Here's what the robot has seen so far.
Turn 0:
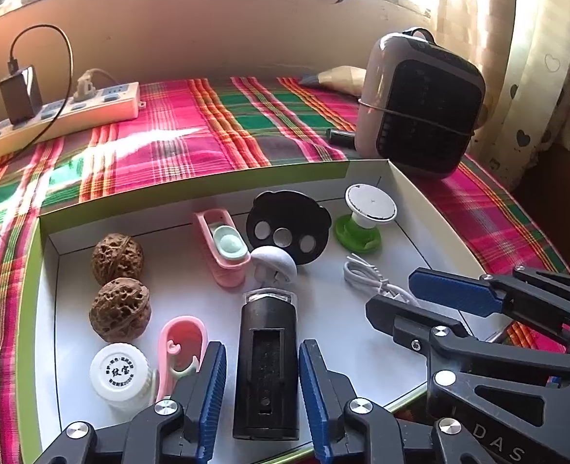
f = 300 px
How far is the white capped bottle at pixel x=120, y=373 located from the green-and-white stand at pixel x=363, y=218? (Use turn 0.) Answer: 0.146 m
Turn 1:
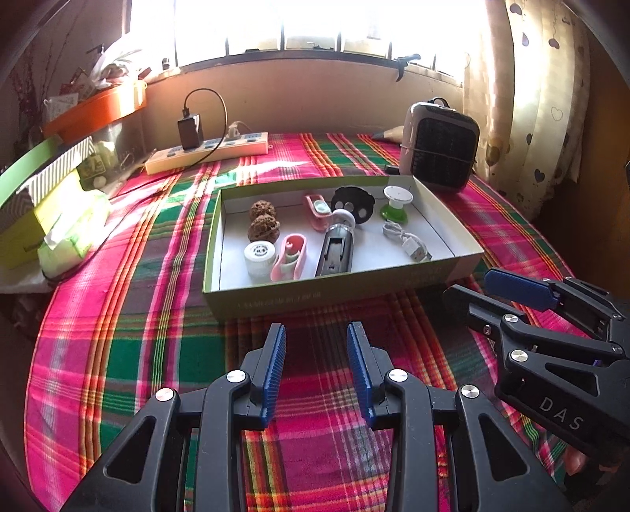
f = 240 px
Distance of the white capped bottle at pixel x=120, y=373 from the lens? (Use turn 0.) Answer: 0.095 m
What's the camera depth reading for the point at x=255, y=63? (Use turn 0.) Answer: 0.477 m
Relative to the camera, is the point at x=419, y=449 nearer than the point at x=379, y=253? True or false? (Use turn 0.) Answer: True
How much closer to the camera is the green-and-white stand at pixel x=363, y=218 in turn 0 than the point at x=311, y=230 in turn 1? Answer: 0.080 m
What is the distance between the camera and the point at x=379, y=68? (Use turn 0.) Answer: 0.215 m
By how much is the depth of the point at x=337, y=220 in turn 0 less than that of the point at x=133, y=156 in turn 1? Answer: 0.232 m
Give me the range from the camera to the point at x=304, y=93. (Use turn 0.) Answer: 0.414 m
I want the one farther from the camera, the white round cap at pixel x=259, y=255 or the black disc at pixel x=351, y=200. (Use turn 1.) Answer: The black disc
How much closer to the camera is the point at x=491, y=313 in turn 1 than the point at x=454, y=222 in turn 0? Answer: 0.148 m
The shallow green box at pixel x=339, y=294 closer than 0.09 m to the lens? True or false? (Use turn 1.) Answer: False
